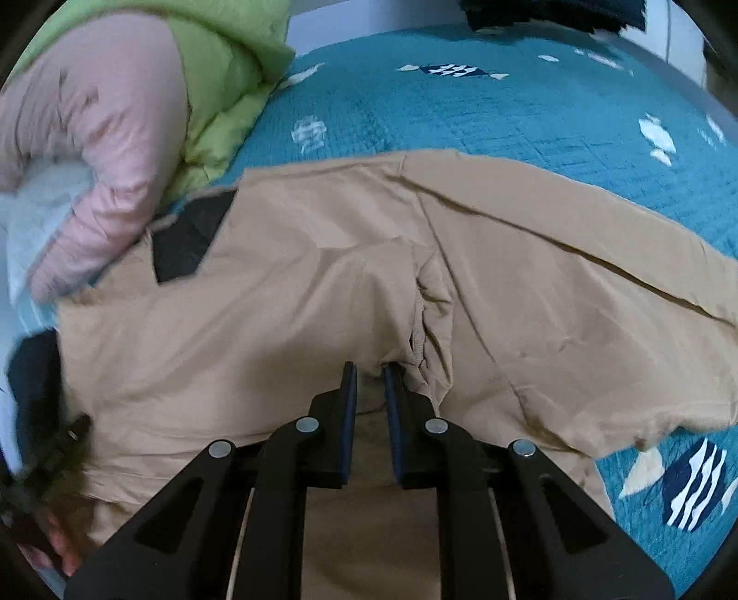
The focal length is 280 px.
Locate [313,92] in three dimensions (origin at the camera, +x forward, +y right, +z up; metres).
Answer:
(0.368, -0.092, 0.345)

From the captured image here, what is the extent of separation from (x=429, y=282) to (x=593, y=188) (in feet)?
0.499

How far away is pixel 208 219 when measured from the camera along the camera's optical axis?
0.737 feet

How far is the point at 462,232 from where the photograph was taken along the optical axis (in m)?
0.152

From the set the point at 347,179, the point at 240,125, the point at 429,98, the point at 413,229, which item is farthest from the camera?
the point at 240,125

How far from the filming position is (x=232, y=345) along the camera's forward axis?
147 millimetres

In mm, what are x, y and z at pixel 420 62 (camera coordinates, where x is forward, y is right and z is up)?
(350, 86, 408)

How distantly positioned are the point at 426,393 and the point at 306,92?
0.493 m

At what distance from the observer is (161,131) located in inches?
8.25

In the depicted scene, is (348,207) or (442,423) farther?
(348,207)

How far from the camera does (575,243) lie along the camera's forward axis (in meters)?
0.131

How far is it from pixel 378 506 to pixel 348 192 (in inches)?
7.30

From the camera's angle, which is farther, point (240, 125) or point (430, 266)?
point (240, 125)

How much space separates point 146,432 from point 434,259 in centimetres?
22.4

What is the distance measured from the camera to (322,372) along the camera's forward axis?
0.134m

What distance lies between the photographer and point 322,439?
76 millimetres

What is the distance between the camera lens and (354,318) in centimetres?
13.6

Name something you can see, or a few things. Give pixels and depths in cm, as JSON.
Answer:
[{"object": "bunched cuff", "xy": [427, 323], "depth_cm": 12.9}, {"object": "bed", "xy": [485, 111], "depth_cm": 23.5}]
